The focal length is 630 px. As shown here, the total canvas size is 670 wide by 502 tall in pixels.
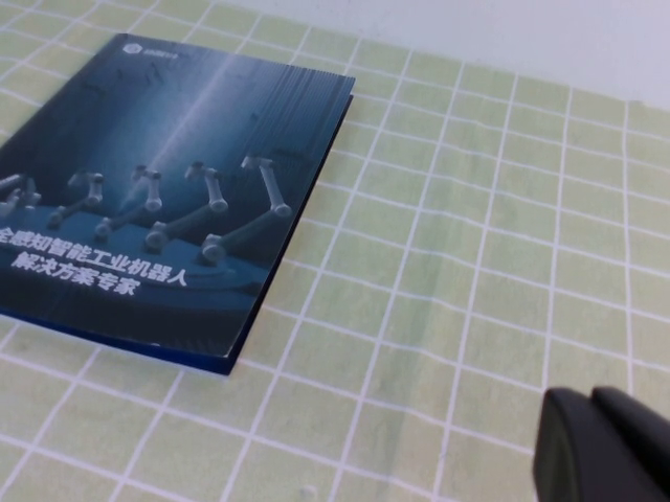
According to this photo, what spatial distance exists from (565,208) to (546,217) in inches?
0.75

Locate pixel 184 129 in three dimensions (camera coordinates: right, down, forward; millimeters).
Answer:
(-108, -99, 463)

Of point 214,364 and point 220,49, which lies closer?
point 214,364

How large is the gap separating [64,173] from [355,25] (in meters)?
0.302

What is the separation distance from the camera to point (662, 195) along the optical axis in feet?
1.576

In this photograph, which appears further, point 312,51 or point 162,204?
point 312,51

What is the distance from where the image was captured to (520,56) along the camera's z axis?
0.560 metres

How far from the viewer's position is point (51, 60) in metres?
0.514

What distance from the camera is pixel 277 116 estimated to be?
48.4 centimetres

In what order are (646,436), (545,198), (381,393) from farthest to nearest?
(545,198) → (381,393) → (646,436)

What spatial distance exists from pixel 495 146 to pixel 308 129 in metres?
0.148

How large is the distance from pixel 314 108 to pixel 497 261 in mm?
189

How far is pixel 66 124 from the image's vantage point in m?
0.453

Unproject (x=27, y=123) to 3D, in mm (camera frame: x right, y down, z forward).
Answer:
(-216, -100, 453)

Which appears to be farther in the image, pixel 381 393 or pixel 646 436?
pixel 381 393

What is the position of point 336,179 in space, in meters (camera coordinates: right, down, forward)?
(0.003, -0.062, 0.458)

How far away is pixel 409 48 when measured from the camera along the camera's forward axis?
58.2 cm

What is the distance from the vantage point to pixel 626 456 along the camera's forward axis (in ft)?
0.295

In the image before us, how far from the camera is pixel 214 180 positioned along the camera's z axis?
43.0 centimetres

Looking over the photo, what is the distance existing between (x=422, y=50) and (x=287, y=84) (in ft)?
0.475

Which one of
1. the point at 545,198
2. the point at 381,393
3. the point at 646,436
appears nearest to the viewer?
the point at 646,436

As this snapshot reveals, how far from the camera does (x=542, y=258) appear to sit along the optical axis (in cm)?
42.5

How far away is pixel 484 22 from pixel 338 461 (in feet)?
1.320
